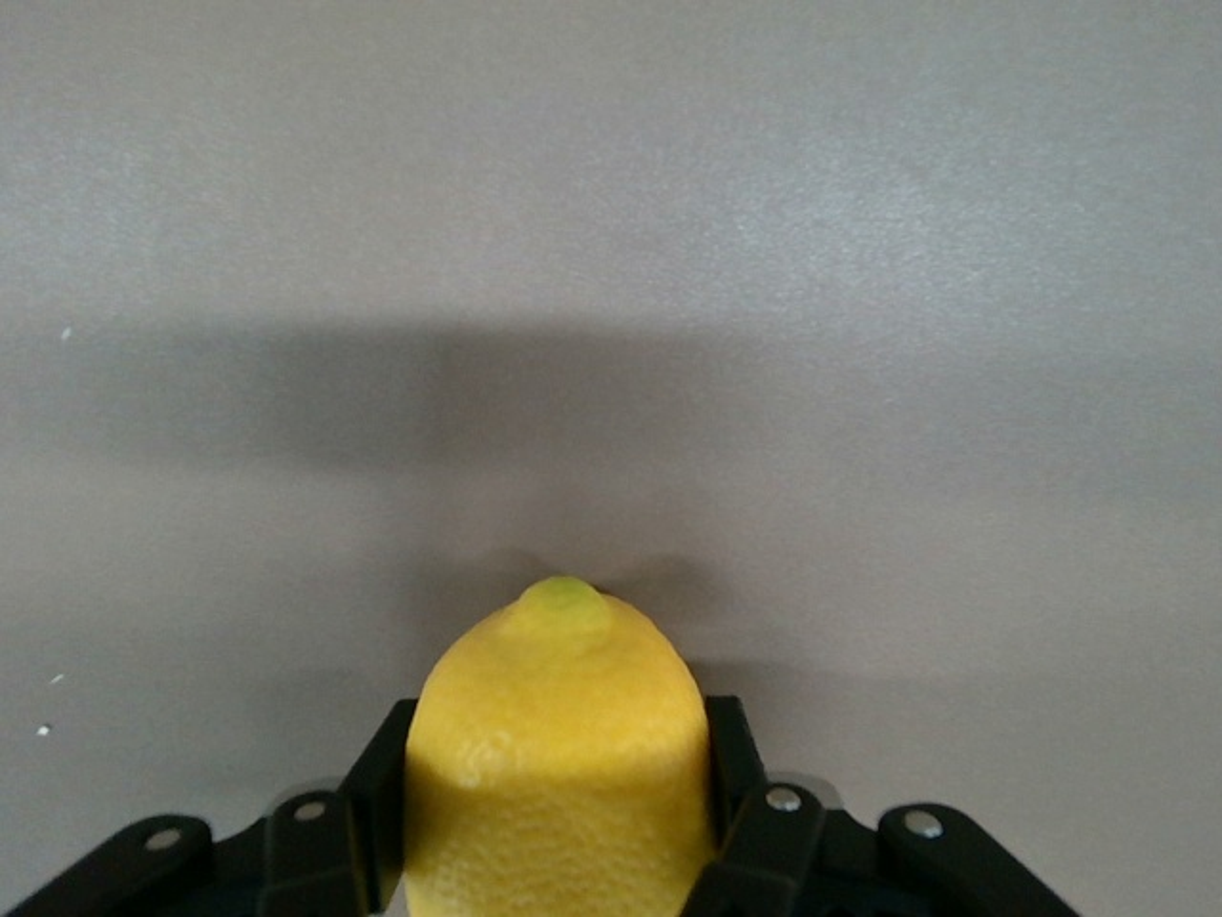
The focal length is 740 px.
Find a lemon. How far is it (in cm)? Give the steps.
Position in the image: (558, 740)
Endpoints: (407, 746), (707, 746)
Span in pixels = 707 - 407 = 300 px
Physical span ≈ 5.1 cm
Depth = focal length · physical span / span in pixels = 740 · 5.1 / 300 = 12.6 cm
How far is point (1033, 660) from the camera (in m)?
0.163
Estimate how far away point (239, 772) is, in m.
0.177
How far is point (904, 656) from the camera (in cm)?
16.4
